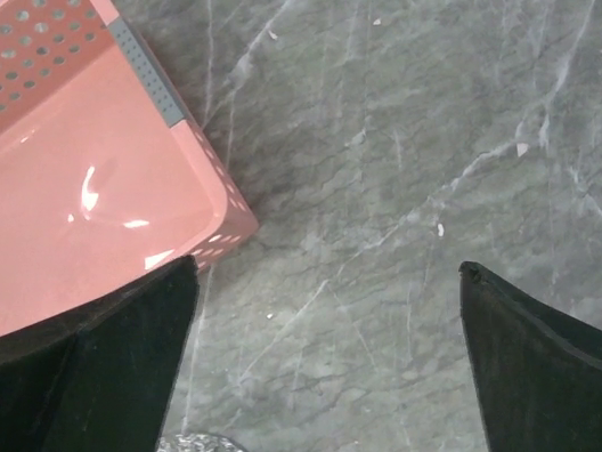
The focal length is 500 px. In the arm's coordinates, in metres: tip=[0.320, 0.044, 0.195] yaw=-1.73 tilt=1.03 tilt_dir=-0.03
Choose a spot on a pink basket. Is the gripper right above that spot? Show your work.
Pink basket: at (31, 146)
Where the gripper would land: (395, 276)
Offset right in the picture ≈ -0.285 m
Offset up in the picture ≈ 0.102 m
Picture right, in the arm's axes = (cos(yaw), sin(yaw)) = (cos(-1.73), sin(-1.73)) = (-0.159, -0.987)
Picture up, in the arm's axes = (-sin(yaw), cos(yaw)) = (0.987, -0.159)
Move = offset right × picture right + offset up × picture up = -0.285 × (-0.159, -0.987) + 0.102 × (0.987, -0.159) = (0.146, 0.265) m
New position = tip + move = (0.320, 0.044) + (0.146, 0.265) = (0.466, 0.309) m
Length of the move = √(0.146² + 0.265²) = 0.303 m
Lined up (within 0.02 m)? 0.303 ≥ 0.02, so no
